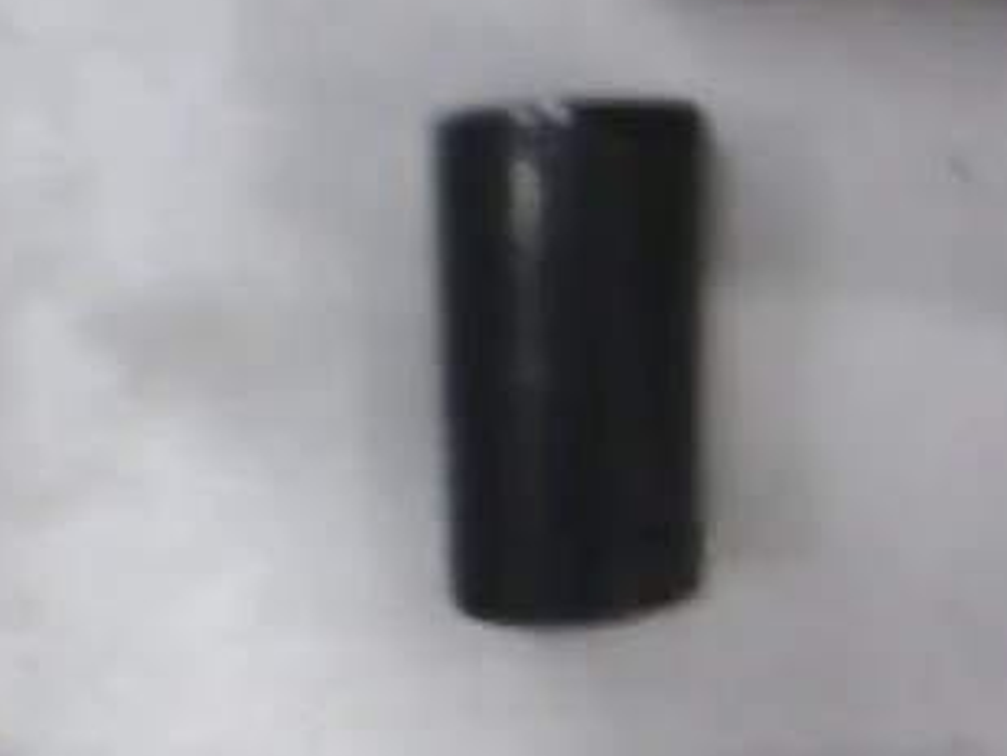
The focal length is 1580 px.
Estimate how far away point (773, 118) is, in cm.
11.3
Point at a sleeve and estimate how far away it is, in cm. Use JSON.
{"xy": [568, 360], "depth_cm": 10.2}
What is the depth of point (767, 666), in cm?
12.1
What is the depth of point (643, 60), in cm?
11.1
